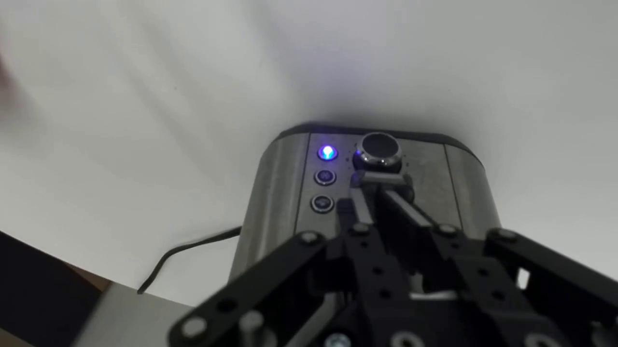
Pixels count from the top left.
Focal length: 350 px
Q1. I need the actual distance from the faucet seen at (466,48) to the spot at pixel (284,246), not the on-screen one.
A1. I can't see the faucet here.

Q2. Can you tell how far the lever seen at (383,179) is from the camera?
A2. It's about 17.5 centimetres away.

Q3. Give the pixel coordinates of the light.
A3. (328,153)

Q4. Find a knob. Give the pixel, then the depth in centimeters.
A4. (379,145), 19.7 centimetres

